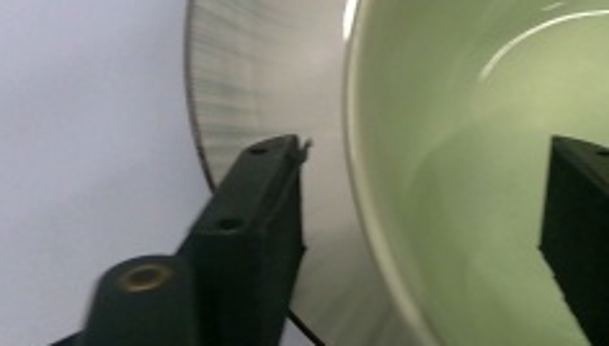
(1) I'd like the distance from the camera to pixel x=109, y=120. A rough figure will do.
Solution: 0.16 m
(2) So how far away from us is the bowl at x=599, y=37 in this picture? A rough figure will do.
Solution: 0.14 m
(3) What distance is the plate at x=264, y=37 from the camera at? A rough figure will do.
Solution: 0.14 m
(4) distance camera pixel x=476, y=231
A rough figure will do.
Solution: 0.14 m
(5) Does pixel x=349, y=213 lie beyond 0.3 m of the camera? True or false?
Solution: false
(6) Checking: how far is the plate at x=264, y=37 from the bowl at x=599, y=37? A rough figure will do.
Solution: 0.09 m
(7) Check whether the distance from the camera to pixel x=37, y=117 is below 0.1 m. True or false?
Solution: false
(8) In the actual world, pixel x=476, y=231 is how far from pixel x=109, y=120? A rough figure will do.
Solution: 0.10 m
